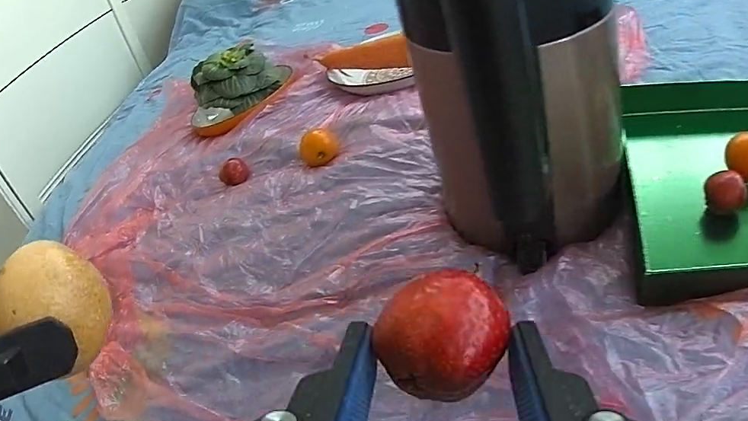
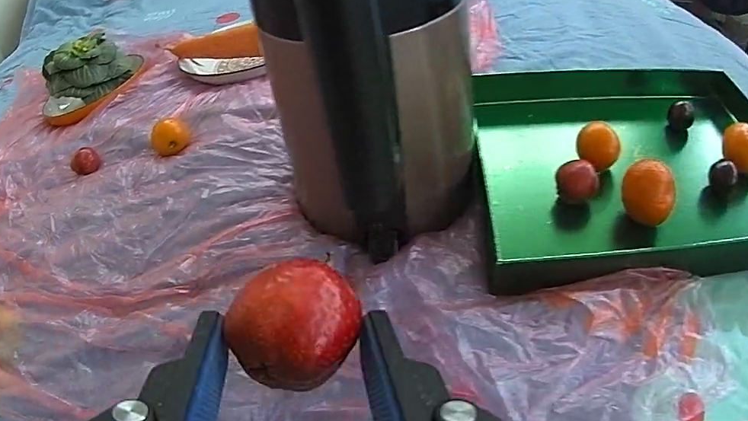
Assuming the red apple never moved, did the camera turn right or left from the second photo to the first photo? left
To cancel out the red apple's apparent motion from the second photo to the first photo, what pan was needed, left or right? right
